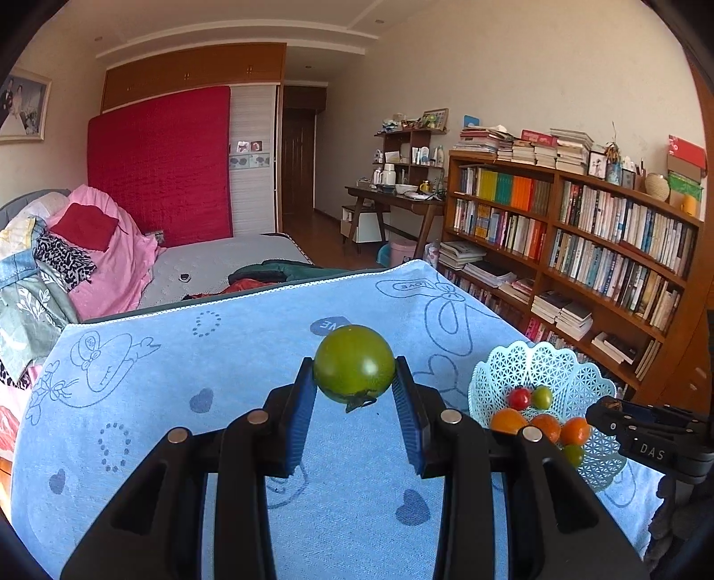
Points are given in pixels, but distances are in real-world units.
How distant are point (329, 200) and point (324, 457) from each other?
473.7 centimetres

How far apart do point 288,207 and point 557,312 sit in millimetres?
4941

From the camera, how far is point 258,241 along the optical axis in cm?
200.5

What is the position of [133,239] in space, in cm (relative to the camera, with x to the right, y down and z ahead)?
(-150.4, -37.7, 139.3)

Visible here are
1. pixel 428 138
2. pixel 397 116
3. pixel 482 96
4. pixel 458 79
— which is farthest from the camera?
pixel 397 116

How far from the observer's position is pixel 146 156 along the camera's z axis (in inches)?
78.22

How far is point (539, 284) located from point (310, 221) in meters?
3.876

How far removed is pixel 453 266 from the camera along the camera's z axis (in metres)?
1.767

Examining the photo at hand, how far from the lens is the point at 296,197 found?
5.194 meters

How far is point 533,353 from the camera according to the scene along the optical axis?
0.293m

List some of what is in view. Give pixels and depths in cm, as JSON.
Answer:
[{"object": "basket", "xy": [554, 370], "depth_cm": 28.0}, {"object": "green tomato", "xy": [354, 364], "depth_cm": 10.3}]

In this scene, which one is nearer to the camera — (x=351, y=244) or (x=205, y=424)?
(x=205, y=424)

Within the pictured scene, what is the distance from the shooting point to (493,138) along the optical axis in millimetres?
1266

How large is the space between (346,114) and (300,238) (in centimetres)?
206.6

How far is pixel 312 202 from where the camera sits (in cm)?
536.7

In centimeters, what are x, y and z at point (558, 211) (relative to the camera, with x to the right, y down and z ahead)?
(103.4, -42.3, 106.2)

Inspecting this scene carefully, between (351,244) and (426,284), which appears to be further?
(351,244)

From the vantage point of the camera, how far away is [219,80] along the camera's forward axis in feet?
7.011
